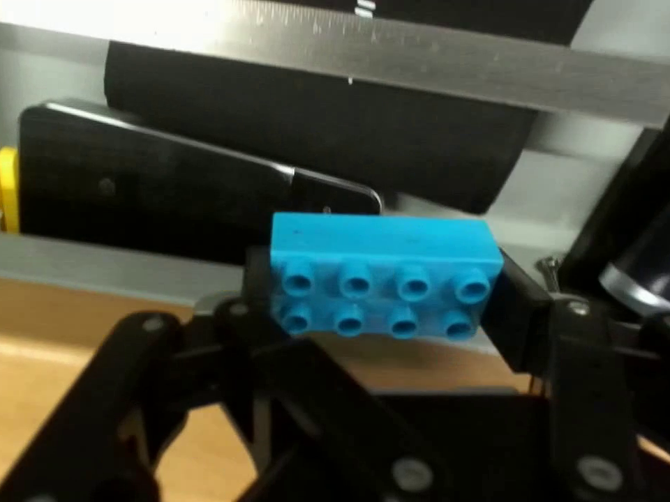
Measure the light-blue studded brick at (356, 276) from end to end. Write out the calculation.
Physical size: about 6.5 cm
Opposite edges: (272, 273), (494, 281)
Size in the image = sqrt((494 - 272)^2 + (281 - 273)^2) = 222 px
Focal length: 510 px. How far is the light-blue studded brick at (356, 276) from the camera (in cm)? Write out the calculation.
Depth = focal length * physical size / size in the image = 510 * 6.5 / 222 = 14.9 cm
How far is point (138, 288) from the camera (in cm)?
21.8
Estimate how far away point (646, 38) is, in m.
0.229
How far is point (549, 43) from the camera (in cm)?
20.2
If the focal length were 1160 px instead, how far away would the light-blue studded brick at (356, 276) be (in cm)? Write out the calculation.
Depth = focal length * physical size / size in the image = 1160 * 6.5 / 222 = 34.0 cm
